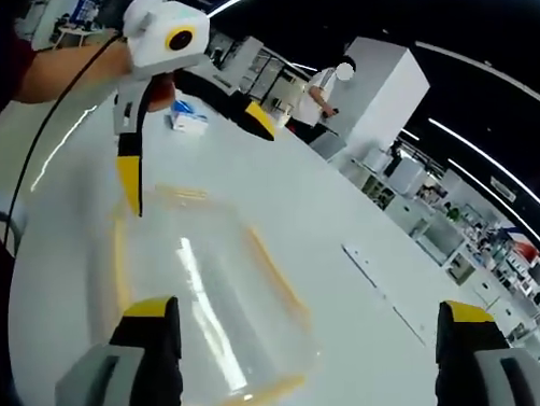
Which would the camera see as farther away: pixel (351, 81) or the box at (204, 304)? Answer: Pixel (351, 81).
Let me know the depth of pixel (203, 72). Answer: About 0.210m.
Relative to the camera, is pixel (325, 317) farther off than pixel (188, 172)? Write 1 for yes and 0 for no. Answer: 0
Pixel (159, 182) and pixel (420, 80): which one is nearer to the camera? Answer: Pixel (159, 182).
